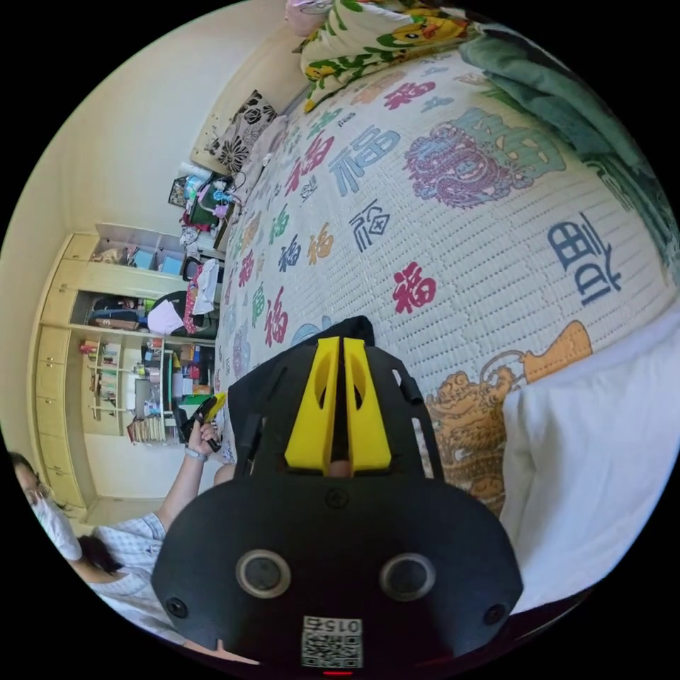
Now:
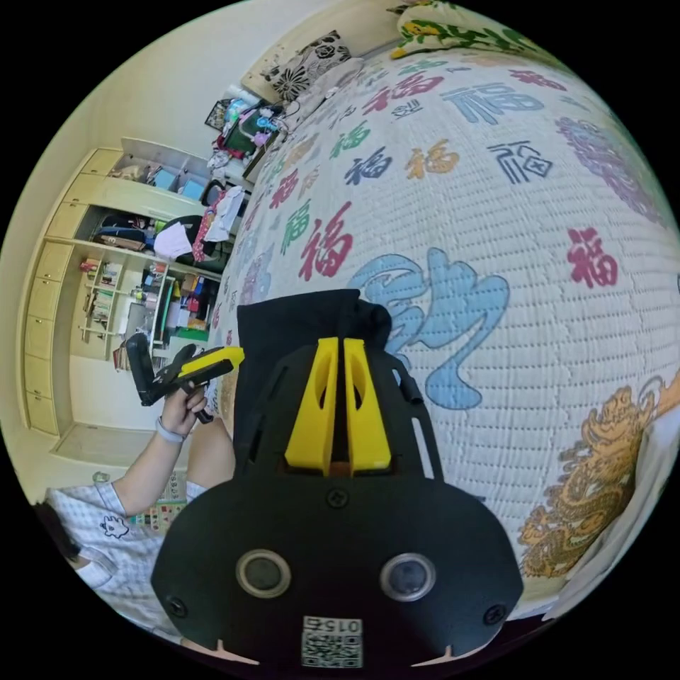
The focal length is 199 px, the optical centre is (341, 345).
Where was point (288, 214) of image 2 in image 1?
[252, 293]
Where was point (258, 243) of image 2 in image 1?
[237, 317]
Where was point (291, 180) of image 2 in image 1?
[249, 260]
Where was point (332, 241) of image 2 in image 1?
[278, 317]
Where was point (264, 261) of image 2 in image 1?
[243, 333]
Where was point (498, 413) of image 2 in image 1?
hidden
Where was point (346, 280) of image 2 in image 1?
[288, 344]
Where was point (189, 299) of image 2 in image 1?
[189, 367]
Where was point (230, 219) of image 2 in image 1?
[211, 291]
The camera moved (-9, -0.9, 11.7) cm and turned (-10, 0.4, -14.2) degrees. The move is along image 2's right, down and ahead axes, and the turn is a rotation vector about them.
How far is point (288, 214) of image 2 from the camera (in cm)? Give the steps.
Same point in image 1: (252, 293)
Lens distortion: too large to triangulate
Depth ≈ 37.8 cm
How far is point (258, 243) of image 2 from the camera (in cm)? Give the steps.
Same point in image 1: (237, 317)
Lens distortion: too large to triangulate
Depth ≈ 48.0 cm
